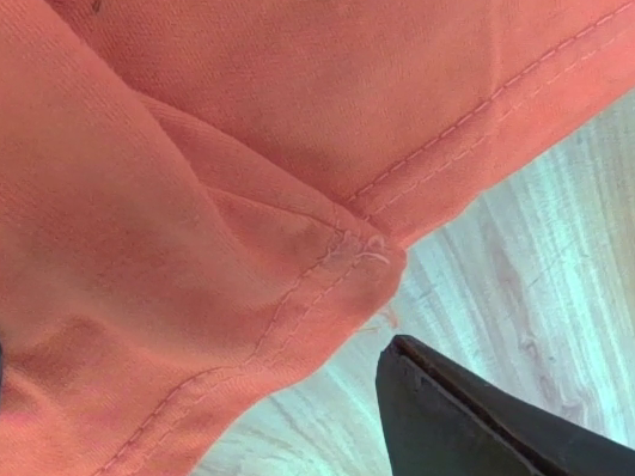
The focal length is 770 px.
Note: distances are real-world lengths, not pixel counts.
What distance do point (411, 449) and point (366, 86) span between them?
0.064m

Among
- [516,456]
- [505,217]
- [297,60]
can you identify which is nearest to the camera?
[516,456]

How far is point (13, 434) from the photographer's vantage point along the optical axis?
0.155 meters

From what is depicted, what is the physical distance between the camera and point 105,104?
0.119 meters

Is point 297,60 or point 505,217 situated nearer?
point 297,60

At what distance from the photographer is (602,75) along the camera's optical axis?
0.170m

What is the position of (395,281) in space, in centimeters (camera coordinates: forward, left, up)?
(17.8, -1.7, -1.0)

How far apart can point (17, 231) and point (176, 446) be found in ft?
0.244

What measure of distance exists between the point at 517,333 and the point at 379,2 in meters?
0.123

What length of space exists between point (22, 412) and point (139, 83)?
0.075 meters

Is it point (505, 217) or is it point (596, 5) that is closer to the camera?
point (596, 5)

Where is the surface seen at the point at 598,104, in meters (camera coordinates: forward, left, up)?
(0.175, -0.058, 0.028)

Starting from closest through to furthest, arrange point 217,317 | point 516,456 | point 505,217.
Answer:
point 516,456 < point 217,317 < point 505,217

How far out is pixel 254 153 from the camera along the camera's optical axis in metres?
0.142

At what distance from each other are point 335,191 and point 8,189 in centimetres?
6.5

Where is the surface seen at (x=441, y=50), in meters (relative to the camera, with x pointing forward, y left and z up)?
(0.147, -0.022, 0.034)

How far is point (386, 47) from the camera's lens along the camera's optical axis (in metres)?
0.141

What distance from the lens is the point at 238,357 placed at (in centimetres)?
16.9

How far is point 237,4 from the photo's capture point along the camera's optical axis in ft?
0.408

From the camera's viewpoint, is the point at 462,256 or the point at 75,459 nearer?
the point at 75,459

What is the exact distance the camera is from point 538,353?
0.790ft

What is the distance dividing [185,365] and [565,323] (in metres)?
0.122

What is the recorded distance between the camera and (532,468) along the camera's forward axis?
0.282 feet
